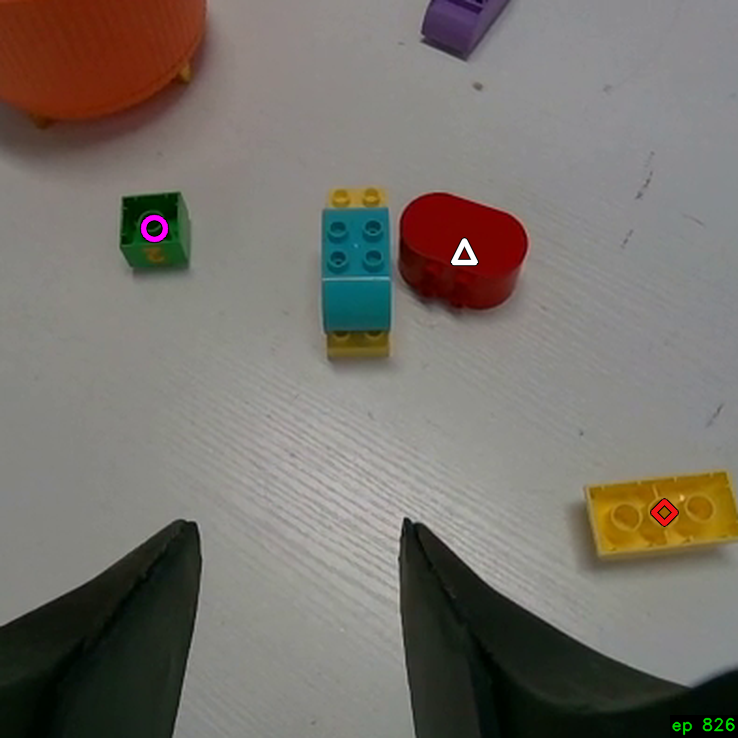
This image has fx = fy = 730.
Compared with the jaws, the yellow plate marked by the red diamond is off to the right.
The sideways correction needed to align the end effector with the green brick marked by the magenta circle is 0.089 meters to the left.
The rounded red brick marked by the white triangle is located 0.243 meters from the end effector's fingertips.
